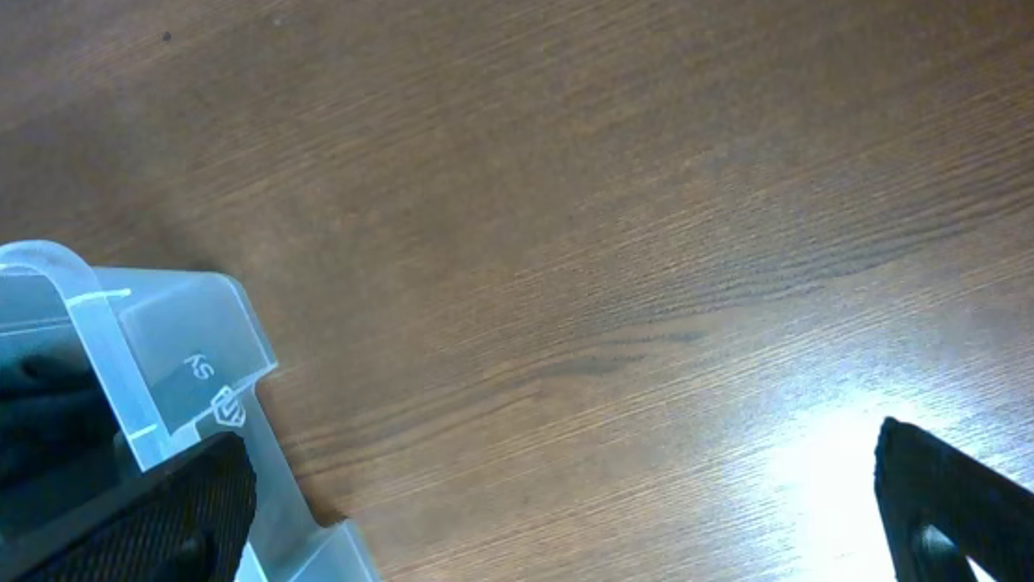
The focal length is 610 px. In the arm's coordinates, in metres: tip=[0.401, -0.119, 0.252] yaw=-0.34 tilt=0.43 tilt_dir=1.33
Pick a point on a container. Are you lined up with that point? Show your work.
Container: at (157, 328)
Where the gripper would land: (561, 303)
Offset right in the image ≈ -0.174 m
Offset up in the image ≈ -0.003 m
Image right, in the arm's axes = (cos(yaw), sin(yaw)) = (cos(-0.34), sin(-0.34)) = (0.943, -0.333)
Image up, in the arm's axes = (-sin(yaw), cos(yaw)) = (0.333, 0.943)
Move = offset right · image right + offset up · image up = -0.174 · (0.943, -0.333) + (-0.003) · (0.333, 0.943) = (-0.165, 0.055) m
Goal = tip + move = (0.401, -0.119) + (-0.165, 0.055) = (0.236, -0.064) m
Length of the move = √((-0.165)² + 0.055²) = 0.174 m
Lined up (within 0.02 m)? 0.174 ≥ 0.02, so no
